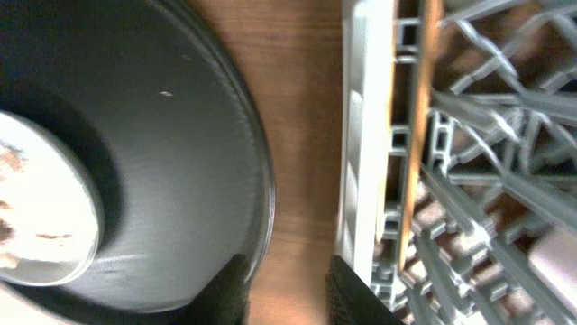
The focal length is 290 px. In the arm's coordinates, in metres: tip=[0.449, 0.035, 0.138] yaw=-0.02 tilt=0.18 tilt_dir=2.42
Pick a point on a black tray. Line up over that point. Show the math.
Black tray: at (119, 75)
Going straight down, the gripper lands at: (313, 149)
Error right in the picture: about -0.160 m
Error up in the picture: about 0.056 m
Picture right, in the arm's axes = (cos(yaw), sin(yaw)) = (cos(-0.02), sin(-0.02)) = (1.000, -0.020)
Picture up, in the arm's axes = (-sin(yaw), cos(yaw)) = (0.020, 1.000)
Move = error right * picture right + error up * picture up = -0.160 * (1.000, -0.020) + 0.056 * (0.020, 1.000) = (-0.159, 0.059) m
Target = tip + move = (0.449, 0.035) + (-0.159, 0.059) = (0.290, 0.094) m
Distance to move = sqrt((-0.159)^2 + 0.059^2) = 0.170 m
Lined up already (within 0.02 m)? 0.170 >= 0.02, so no
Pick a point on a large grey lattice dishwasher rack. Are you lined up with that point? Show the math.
Large grey lattice dishwasher rack: at (489, 125)
Going straight down, the gripper lands at: (313, 149)
Error right in the picture: about 0.085 m
Error up in the picture: about 0.038 m
Picture right, in the arm's axes = (cos(yaw), sin(yaw)) = (cos(-0.02), sin(-0.02)) = (1.000, -0.020)
Picture up, in the arm's axes = (-sin(yaw), cos(yaw)) = (0.020, 1.000)
Move = error right * picture right + error up * picture up = 0.085 * (1.000, -0.020) + 0.038 * (0.020, 1.000) = (0.086, 0.036) m
Target = tip + move = (0.449, 0.035) + (0.086, 0.036) = (0.535, 0.071) m
Distance to move = sqrt(0.086^2 + 0.036^2) = 0.093 m
Lined up (within 0.02 m)? 0.093 >= 0.02, so no
